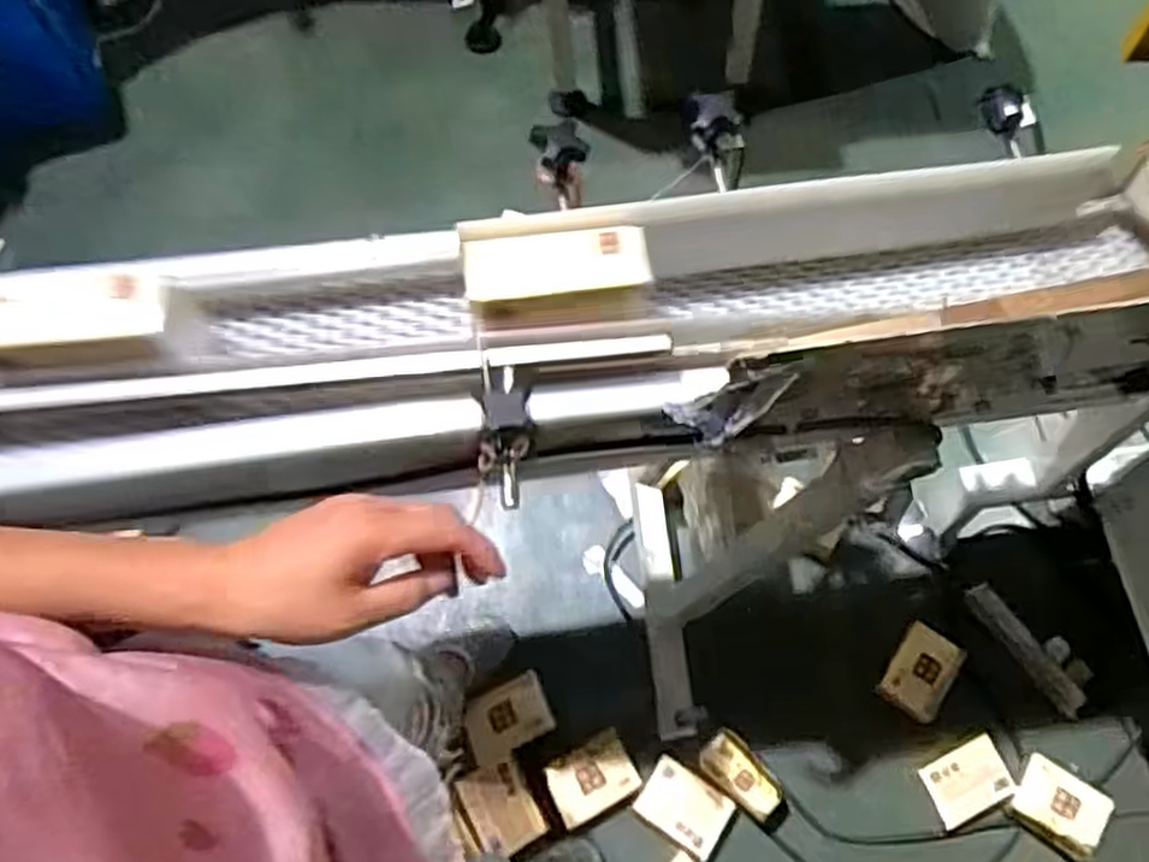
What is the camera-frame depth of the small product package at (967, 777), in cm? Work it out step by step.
Opposite edges: (933, 806), (1007, 765)
True size across the view ~ 12.4 cm
Apparent size = sqrt((1007 - 933)**2 + (806 - 765)**2) = 85 px
Focal length ~ 890 px
Depth = focal length * true size / apparent size = 890 * 12.4 / 85 = 129.8 cm
